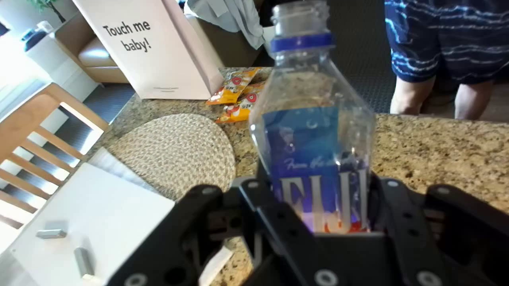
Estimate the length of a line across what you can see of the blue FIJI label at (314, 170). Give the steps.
Real span ~ 4.0 cm
Endpoints: (271, 176), (359, 165)
Apparent span = sqrt((359 - 271)**2 + (176 - 165)**2) = 89 px
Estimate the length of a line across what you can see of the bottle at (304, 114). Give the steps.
Real span ~ 5.6 cm
Endpoints: (251, 111), (374, 120)
Apparent span = sqrt((374 - 251)**2 + (120 - 111)**2) = 123 px
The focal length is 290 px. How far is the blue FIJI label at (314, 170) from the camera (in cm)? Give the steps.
Distance = focal length * real span / apparent span = 290 * 4.0 / 89 = 13.0 cm
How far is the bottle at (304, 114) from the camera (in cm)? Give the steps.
Distance = focal length * real span / apparent span = 290 * 5.6 / 123 = 13.2 cm
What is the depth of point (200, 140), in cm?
52.9
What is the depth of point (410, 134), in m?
0.518
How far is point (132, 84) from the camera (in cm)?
67.2
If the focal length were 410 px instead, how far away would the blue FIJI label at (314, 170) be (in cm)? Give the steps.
Distance = focal length * real span / apparent span = 410 * 4.0 / 89 = 18.4 cm
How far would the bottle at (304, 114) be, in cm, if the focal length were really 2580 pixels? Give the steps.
Distance = focal length * real span / apparent span = 2580 * 5.6 / 123 = 117.5 cm
